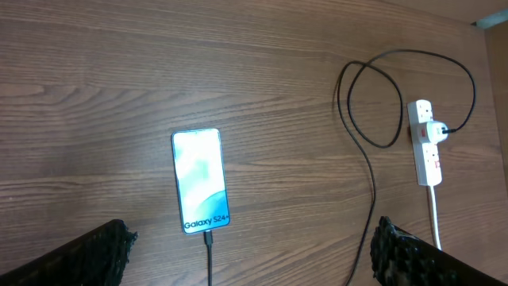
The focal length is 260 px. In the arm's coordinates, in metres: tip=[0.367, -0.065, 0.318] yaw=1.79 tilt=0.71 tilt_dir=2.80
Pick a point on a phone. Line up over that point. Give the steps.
Phone: pixel (196, 143)
Where the gripper would land: (164, 190)
Gap right in the image ≈ 0.044 m
Gap up in the image ≈ 0.073 m
Image right, in the arm's axes = (cos(yaw), sin(yaw)) = (cos(1.79), sin(1.79)) = (-0.217, 0.976)
Image up, in the arm's axes = (-sin(yaw), cos(yaw)) = (-0.976, -0.217)
Move = gap right × image right + gap up × image up = 0.044 × (-0.217, 0.976) + 0.073 × (-0.976, -0.217) = (-0.081, 0.027) m
Goal = tip + move = (0.367, -0.065) + (-0.081, 0.027) = (0.286, -0.038) m
Distance to move = √((-0.081)² + 0.027²) = 0.085 m
Lined up already (within 0.02 m)? 0.085 ≥ 0.02, so no
